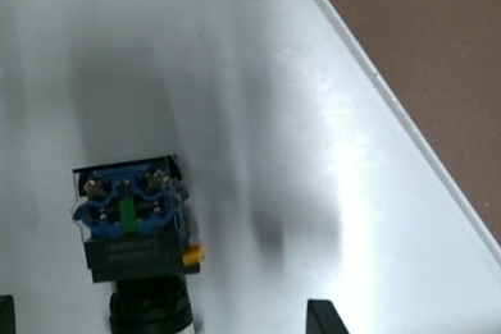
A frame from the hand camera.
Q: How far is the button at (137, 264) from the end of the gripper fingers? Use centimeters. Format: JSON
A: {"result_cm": 1.8}
